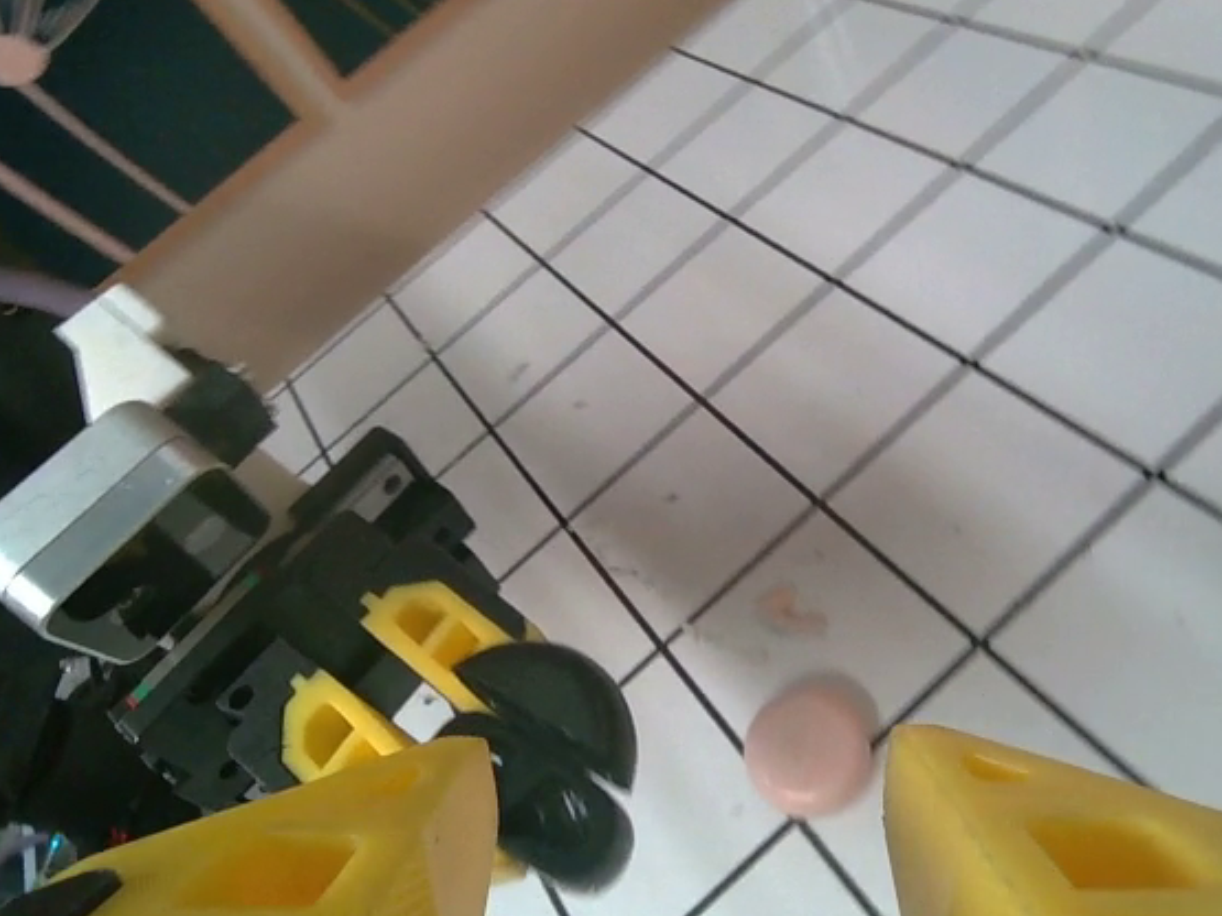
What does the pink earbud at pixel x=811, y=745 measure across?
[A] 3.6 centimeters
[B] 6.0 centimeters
[B] 6.0 centimeters
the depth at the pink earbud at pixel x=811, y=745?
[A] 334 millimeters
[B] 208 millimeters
[A] 334 millimeters
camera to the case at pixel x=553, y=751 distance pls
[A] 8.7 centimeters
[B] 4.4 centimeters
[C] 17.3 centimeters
[C] 17.3 centimeters
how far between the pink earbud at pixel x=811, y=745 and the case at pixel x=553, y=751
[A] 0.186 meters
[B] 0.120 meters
[A] 0.186 meters
